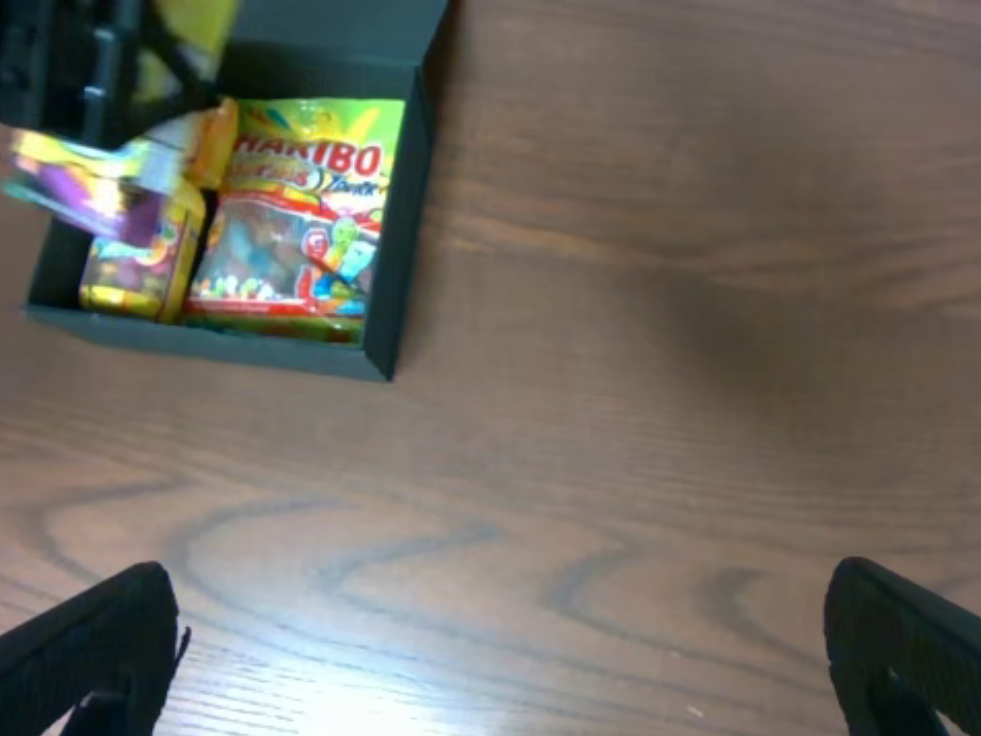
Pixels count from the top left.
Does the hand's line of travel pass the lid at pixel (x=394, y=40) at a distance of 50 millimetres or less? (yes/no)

No.

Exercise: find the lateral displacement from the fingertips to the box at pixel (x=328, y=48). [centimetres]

Left 10.0 centimetres.

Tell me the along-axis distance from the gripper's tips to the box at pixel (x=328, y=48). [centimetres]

37.2 centimetres.

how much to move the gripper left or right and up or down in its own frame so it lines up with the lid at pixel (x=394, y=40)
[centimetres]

Left 6.1 centimetres, up 8.5 centimetres.

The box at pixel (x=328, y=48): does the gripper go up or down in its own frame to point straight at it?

Up.

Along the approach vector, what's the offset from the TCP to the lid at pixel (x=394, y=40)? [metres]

0.382 metres.

